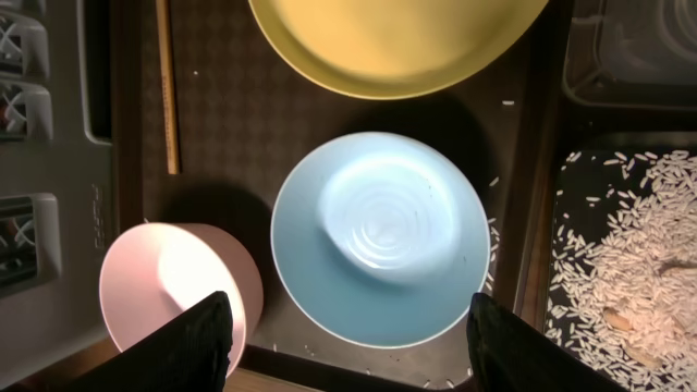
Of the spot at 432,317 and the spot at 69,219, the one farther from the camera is the spot at 69,219.
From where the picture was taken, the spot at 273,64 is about 24.1 cm away.
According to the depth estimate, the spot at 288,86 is 24.1 cm from the camera.
